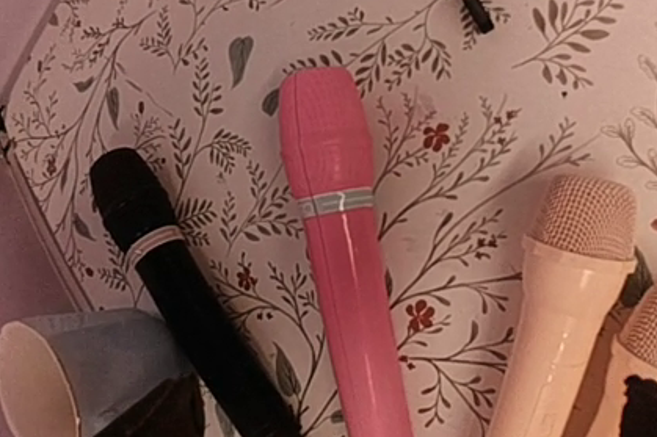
(1) Which should be considered farther from the gripper's fingertips, the black mic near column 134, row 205 or the pink microphone?
Solution: The black mic
(2) Getting the pink microphone to the cup means moving it which way on screen, right or left?
Solution: Left
(3) Say whether the black mic appears up or down from the cup in the image.
Solution: Up
